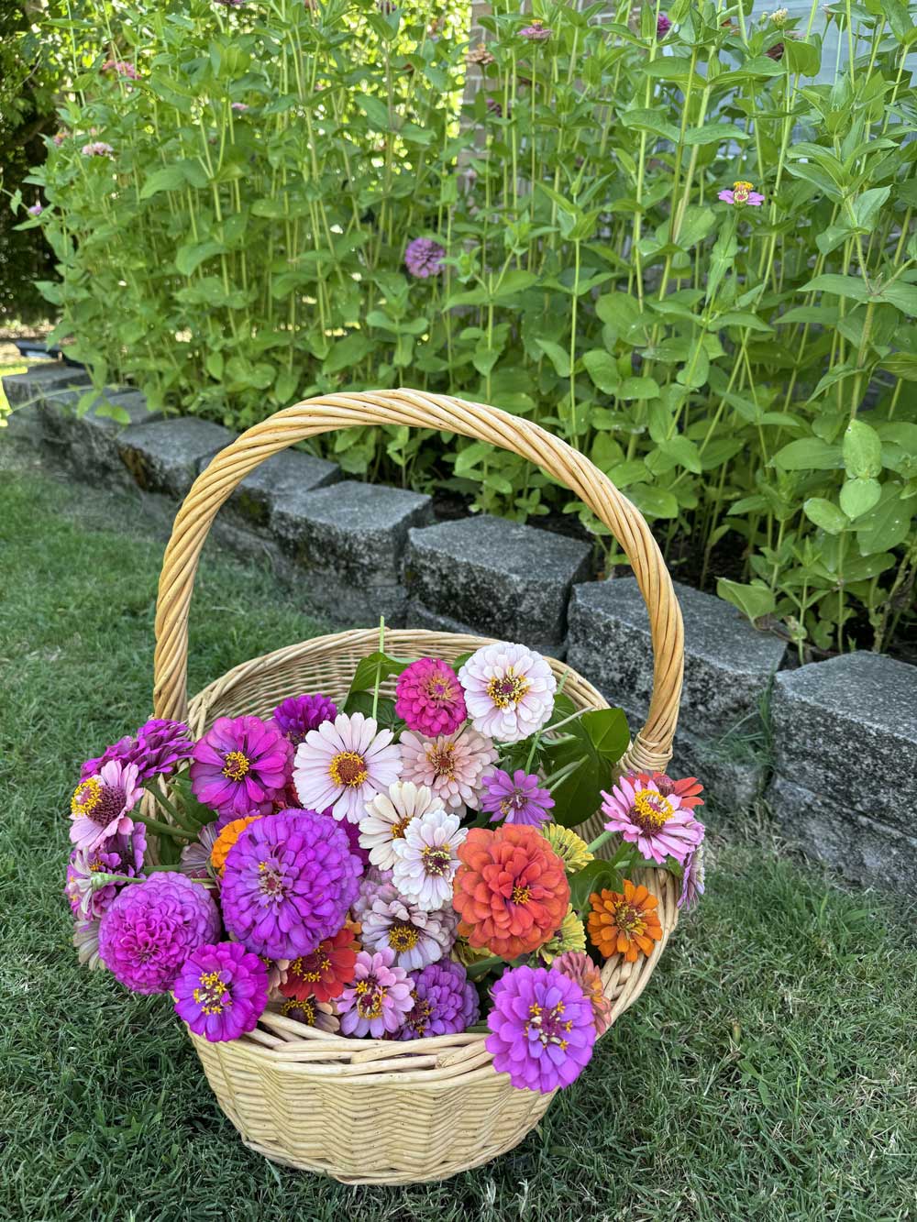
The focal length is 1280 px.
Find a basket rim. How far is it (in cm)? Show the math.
Pixel: (425, 1050)
Opposite edges: (377, 628), (428, 1083)
Size in pixels = sqrt((428 - 377)^2 + (1083 - 628)^2) = 458 px
Real size: about 25.7 cm
Distance from the camera = focal length * real size / size in pixels = 1280 * 25.7 / 458 = 71.8 cm
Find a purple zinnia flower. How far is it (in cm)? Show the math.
Pixel: (289, 884)
Opposite edges: (252, 950), (325, 817)
Size in pixels = sqrt((325 - 252)^2 + (950 - 817)^2) = 152 px
Real size: about 8.7 cm
Distance from the camera = focal length * real size / size in pixels = 1280 * 8.7 / 152 = 73.3 cm
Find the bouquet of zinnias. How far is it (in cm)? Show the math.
Pixel: (384, 859)
Opposite edges: (71, 864), (702, 859)
Size in pixels = sqrt((702 - 71)^2 + (864 - 859)^2) = 631 px
Real size: about 38.9 cm
Distance from the camera = focal length * real size / size in pixels = 1280 * 38.9 / 631 = 78.9 cm
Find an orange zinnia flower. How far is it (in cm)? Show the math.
Pixel: (509, 890)
Opposite edges: (504, 824), (513, 958)
Size in pixels = sqrt((513 - 504)^2 + (958 - 824)^2) = 134 px
Real size: about 7.6 cm
Distance from the camera = focal length * real size / size in pixels = 1280 * 7.6 / 134 = 72.6 cm
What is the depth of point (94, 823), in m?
0.79
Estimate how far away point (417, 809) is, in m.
0.81
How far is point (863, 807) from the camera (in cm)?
107.5
